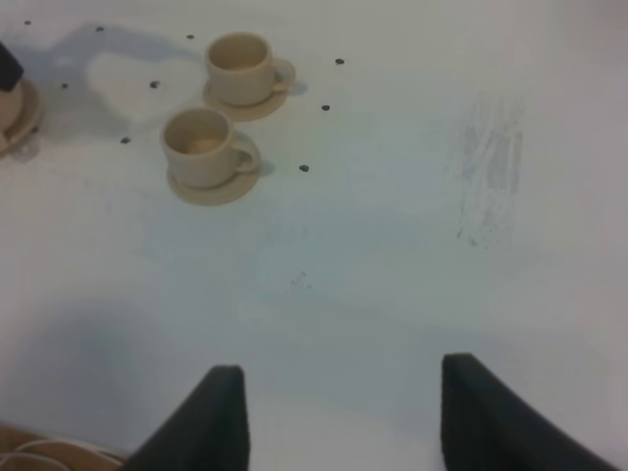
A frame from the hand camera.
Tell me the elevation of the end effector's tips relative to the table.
Roughly 0.238 m
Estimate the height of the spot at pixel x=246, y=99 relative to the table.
Roughly 0.018 m
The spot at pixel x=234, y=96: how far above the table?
Roughly 0.021 m
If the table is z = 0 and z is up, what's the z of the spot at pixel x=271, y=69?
Roughly 0.036 m
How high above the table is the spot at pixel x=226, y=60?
Roughly 0.031 m
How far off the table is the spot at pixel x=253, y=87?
Roughly 0.030 m
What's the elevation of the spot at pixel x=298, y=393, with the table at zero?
Roughly 0.000 m
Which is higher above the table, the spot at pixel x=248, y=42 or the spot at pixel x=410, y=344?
The spot at pixel x=248, y=42
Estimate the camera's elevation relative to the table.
Roughly 0.353 m
